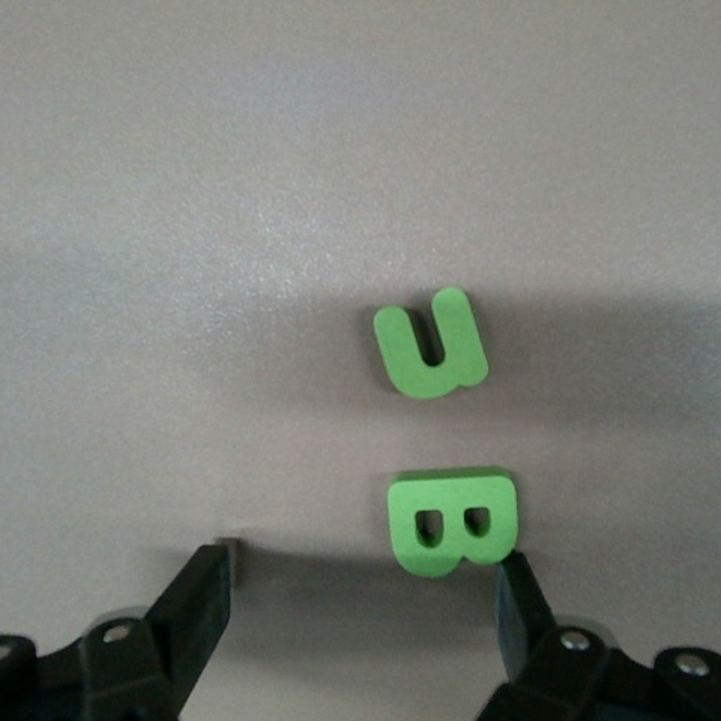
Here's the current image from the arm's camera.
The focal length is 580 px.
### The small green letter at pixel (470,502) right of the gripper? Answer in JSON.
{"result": true}

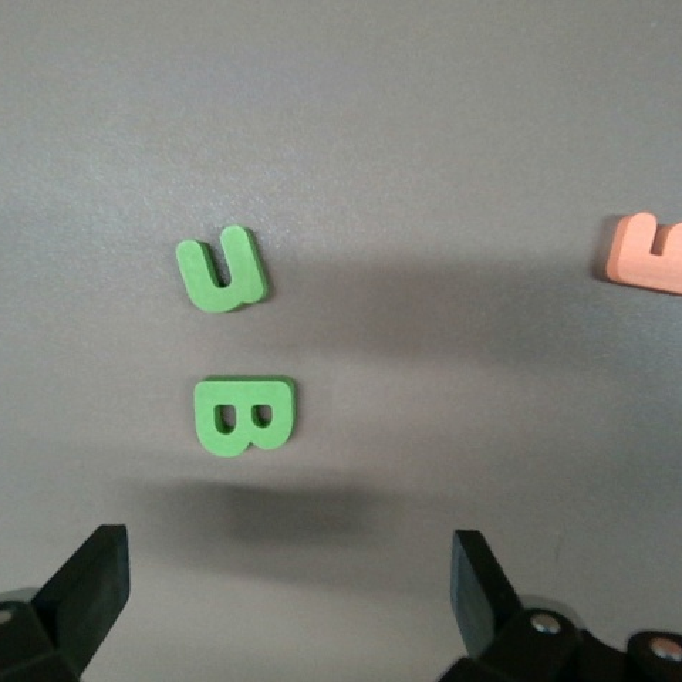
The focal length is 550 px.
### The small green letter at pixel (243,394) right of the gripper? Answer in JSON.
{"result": false}

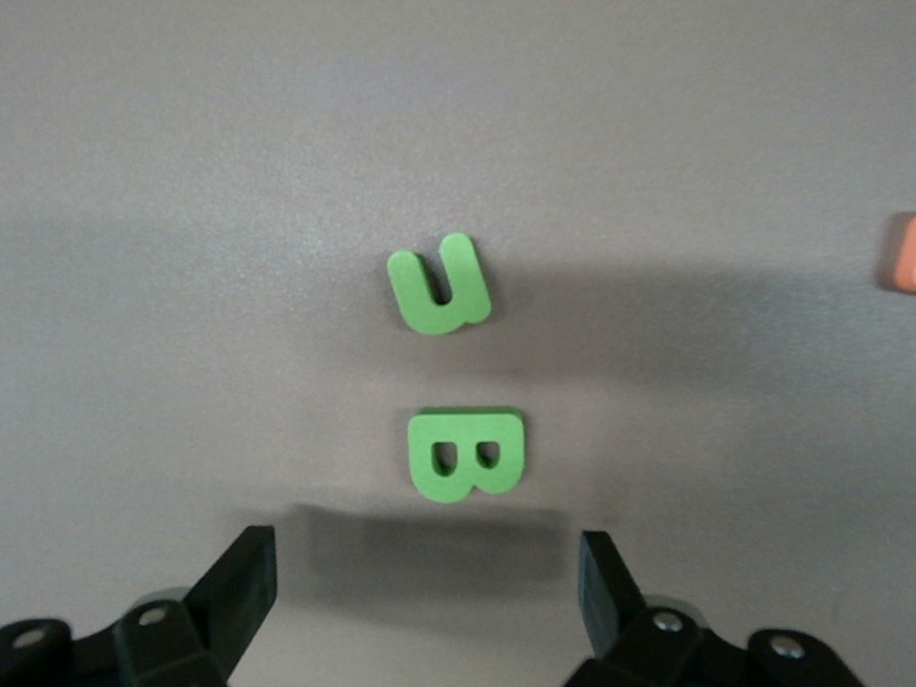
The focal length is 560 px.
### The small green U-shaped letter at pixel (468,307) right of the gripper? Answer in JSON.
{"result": true}

